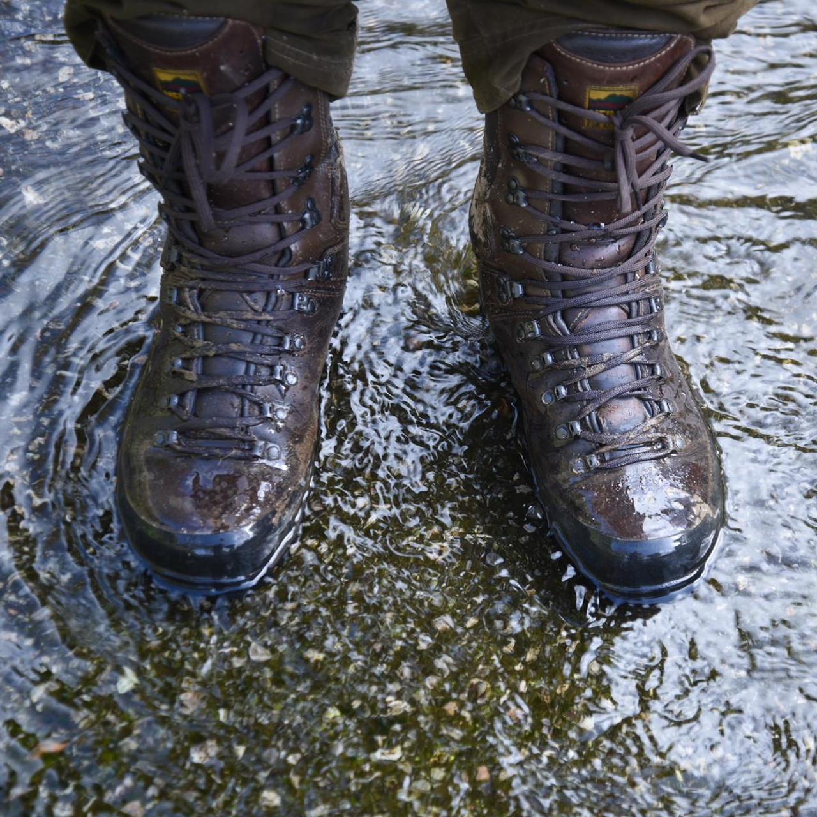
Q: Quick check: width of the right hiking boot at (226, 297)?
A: Around 10.6 cm.
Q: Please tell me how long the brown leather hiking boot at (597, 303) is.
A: Around 33.8 cm.
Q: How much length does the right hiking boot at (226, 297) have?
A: Around 33.7 cm.
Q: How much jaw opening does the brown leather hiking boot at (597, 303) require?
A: Around 10.3 cm.
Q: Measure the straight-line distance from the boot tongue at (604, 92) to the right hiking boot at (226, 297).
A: Around 25.4 cm.
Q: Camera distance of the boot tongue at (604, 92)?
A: Around 71.0 cm.
